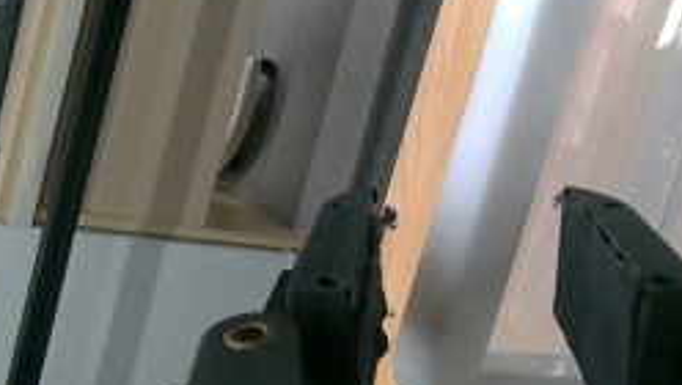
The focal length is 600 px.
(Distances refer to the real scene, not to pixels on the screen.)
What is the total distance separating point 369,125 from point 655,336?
1.486 metres

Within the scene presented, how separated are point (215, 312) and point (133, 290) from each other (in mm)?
208

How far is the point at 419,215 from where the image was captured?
476 millimetres

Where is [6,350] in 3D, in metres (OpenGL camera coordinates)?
(-0.672, -0.321, -1.286)

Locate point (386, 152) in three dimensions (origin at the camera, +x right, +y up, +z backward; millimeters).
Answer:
(115, 98, -1474)

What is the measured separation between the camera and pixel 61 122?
1.227 metres

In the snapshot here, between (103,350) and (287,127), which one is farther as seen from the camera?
(287,127)

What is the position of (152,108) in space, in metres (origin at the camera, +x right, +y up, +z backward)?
(-0.403, 0.182, -1.353)

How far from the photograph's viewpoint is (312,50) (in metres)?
1.824

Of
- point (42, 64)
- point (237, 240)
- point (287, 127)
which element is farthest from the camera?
point (287, 127)

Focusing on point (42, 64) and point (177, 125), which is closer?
point (42, 64)

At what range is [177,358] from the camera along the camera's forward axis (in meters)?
1.479

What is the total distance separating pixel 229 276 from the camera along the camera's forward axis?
1.501m

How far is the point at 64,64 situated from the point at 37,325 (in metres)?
0.514

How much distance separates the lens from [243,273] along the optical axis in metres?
1.517

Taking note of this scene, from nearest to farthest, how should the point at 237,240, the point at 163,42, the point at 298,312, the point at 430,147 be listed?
the point at 298,312 → the point at 430,147 → the point at 163,42 → the point at 237,240

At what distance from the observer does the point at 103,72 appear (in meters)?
0.967

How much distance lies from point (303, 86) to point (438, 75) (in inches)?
54.04

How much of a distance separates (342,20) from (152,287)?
0.881 m

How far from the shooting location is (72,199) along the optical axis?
3.229ft

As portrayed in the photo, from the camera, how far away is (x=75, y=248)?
131.0 centimetres

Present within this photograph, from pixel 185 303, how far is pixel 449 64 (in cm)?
113.8
